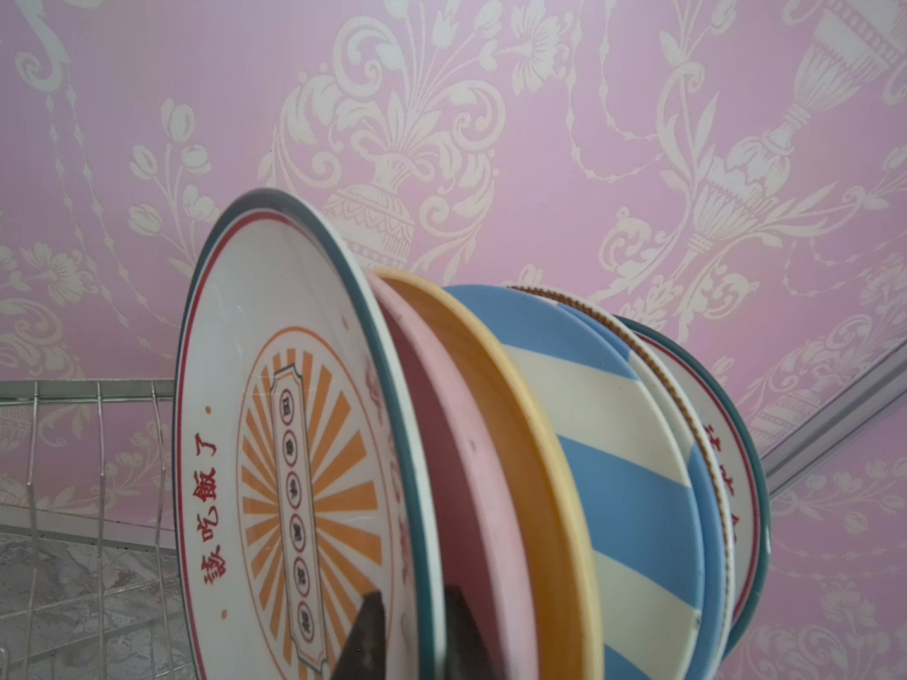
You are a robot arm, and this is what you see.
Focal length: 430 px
1. Say someone nudges the striped plate at <634, 525> straight away from the middle of the picture. Would it slide right or left?
right
2. If this photo were printed as a transparency, would the striped plate at <634, 525> appear on the right or left when viewed face-up?
right
